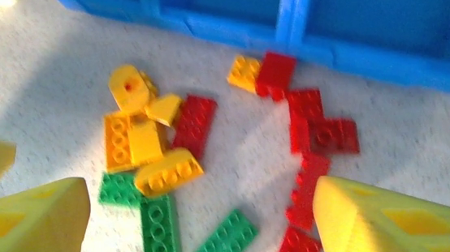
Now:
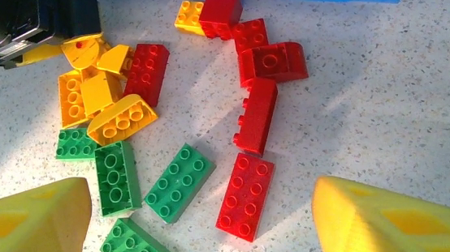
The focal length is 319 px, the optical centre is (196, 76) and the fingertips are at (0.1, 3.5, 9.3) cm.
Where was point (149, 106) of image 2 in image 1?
[197, 163]
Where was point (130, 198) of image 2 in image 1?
out of view
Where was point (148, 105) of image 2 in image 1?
[197, 162]
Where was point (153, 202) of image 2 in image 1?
out of view
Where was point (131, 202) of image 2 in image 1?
out of view
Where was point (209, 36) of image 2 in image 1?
[261, 95]
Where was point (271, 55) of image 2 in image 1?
[327, 131]
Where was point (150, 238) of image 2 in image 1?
out of view
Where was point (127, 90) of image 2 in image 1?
[176, 142]
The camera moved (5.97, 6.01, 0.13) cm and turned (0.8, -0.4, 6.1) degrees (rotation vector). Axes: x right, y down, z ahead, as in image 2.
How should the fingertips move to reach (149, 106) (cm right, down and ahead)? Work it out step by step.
Match in image 1: (197, 163)
Lens distortion: small
Corrected for the turn = (197, 163) rotated by (-0.8, 0.4, -6.1) degrees = (209, 167)
Parallax in y = 167 - 106 = 61 px
Pixels from centre = 167 - 76 = 91 px
Depth = (focal length * move down - pixels from centre * move ahead) / parallax = (319 * 6.01 - 91 * 0.13) / 61 = (1917.19 - 11.83) / 61 = 1905.36 / 61 = 31.2 cm
Right of the camera = (x - centre x) * depth / focal length = (149 - 196) * 31.2 / 319 = -4.6 cm
Down from the camera = (y - centre y) * depth / focal length = (106 - 76) * 31.2 / 319 = 2.9 cm
From the fingertips = (right, down, depth) - fingertips = (-4.6, 2.9, 31.2) - (0.1, 3.5, 9.3) = (-4.7, -0.6, 21.9) cm
Would closing now pinch that exact spot? no
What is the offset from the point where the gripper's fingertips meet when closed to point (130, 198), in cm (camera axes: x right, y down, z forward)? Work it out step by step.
Match in image 1: out of view, so can't triangulate
Depth by eye: about 29.3 cm
Right of the camera: about -6.1 cm
Down from the camera: about 11.4 cm
From the fingertips = (right, down, depth) - fingertips = (-6.1, 11.4, 29.3) - (0.1, 3.5, 9.3) = (-6.2, 7.9, 20.0) cm
Would closing now pinch that exact spot? no
